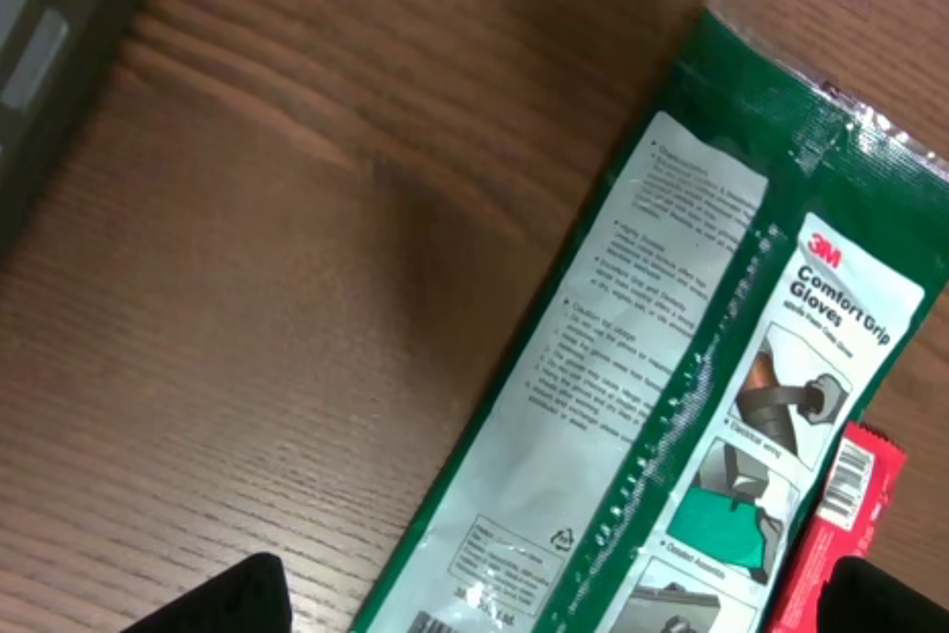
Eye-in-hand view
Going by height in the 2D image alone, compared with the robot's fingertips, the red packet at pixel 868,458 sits higher.
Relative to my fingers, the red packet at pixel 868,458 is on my right.
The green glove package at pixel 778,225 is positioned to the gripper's right.
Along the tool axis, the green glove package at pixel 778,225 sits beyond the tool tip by 0.172 meters.
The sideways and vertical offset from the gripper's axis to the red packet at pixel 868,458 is 0.126 meters right and 0.078 meters down.
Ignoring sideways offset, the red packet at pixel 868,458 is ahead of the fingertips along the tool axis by 0.147 meters.
